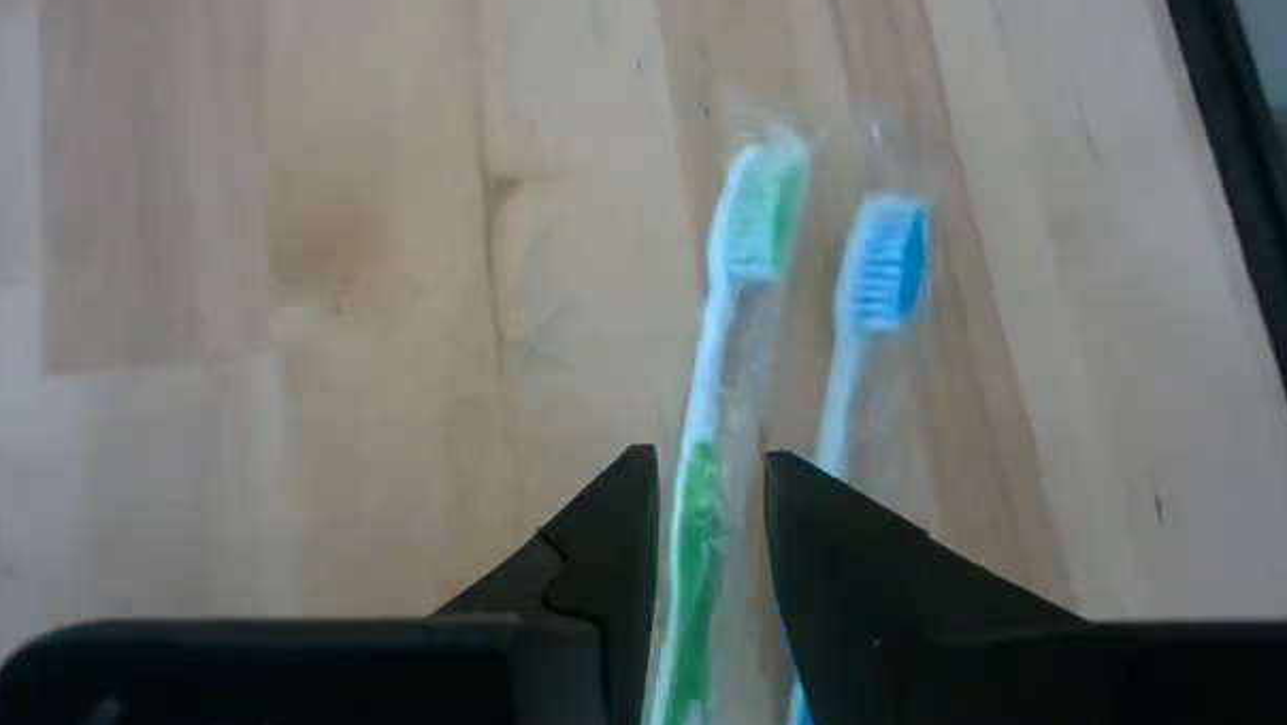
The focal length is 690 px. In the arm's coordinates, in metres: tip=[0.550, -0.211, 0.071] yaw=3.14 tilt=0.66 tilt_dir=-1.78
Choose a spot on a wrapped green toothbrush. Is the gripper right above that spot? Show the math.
Wrapped green toothbrush: at (723, 331)
Where the gripper would land: (681, 493)
Gap right in the image: about 0.009 m
Gap up in the image: about 0.034 m
Image right, in the arm's axes = (cos(yaw), sin(yaw)) = (cos(3.14), sin(3.14)) = (-1.000, 0.002)
Image up, in the arm's axes = (-sin(yaw), cos(yaw)) = (-0.002, -1.000)
Move = gap right * image right + gap up * image up = 0.009 * (-1.000, 0.002) + 0.034 * (-0.002, -1.000) = (-0.009, -0.034) m
Target = tip + move = (0.550, -0.211) + (-0.009, -0.034) = (0.541, -0.245) m
Length of the move = sqrt((-0.009)^2 + (-0.034)^2) = 0.035 m
Lined up (within 0.02 m)? 0.035 >= 0.02, so no
